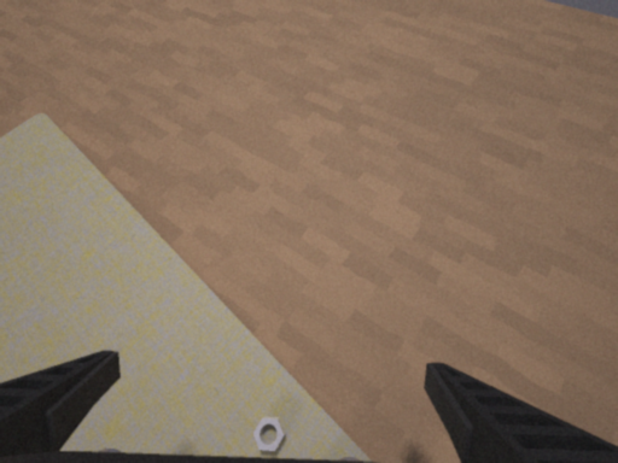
<question>How far is the nut near column 260, row 433 from where the picture was taken?</question>
<answer>The depth is 0.149 meters.</answer>
<question>How far away from the viewer does the point at column 328, row 410 sit?</question>
<answer>0.156 meters from the camera.</answer>
<question>Find the depth of the point at column 402, row 216.</question>
<answer>0.198 meters or so.</answer>
<question>Which of the two, the point at column 260, row 268 or the point at column 175, row 136, is further from the camera?</question>
<answer>The point at column 175, row 136 is further away.</answer>
